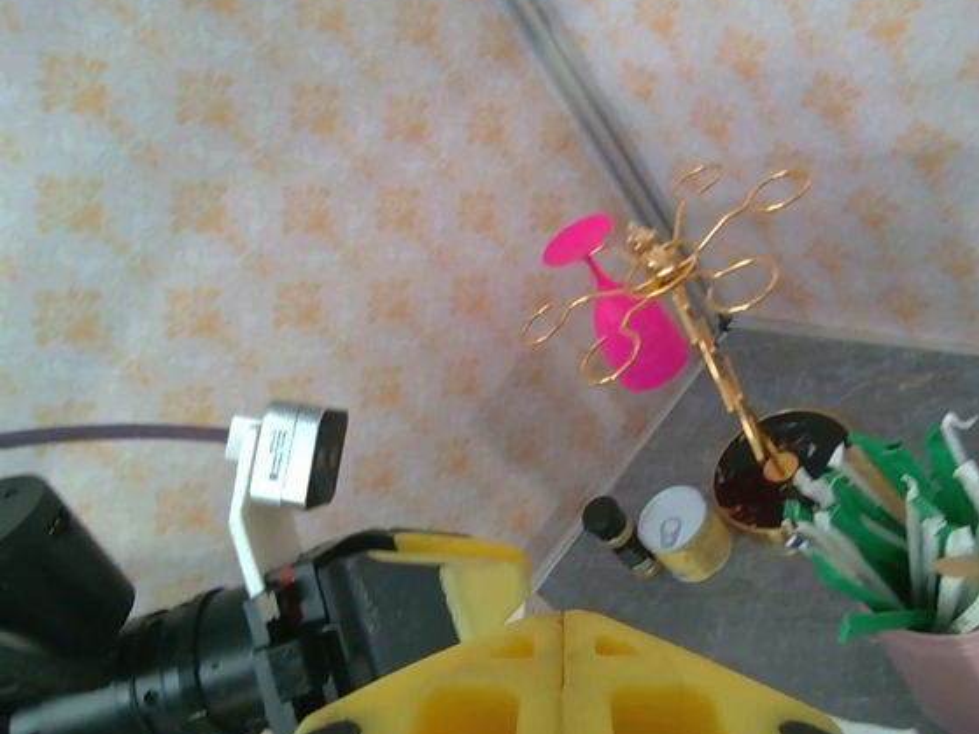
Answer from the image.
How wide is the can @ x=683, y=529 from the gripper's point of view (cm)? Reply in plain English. Side to side, the width of the can @ x=683, y=529 is about 9.4 centimeters.
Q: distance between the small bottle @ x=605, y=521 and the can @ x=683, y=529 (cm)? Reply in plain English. In the real scene, the small bottle @ x=605, y=521 and the can @ x=683, y=529 are separated by 7.7 centimeters, point to point.
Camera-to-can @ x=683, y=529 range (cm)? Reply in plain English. The scene depth at the can @ x=683, y=529 is 66.3 centimeters.
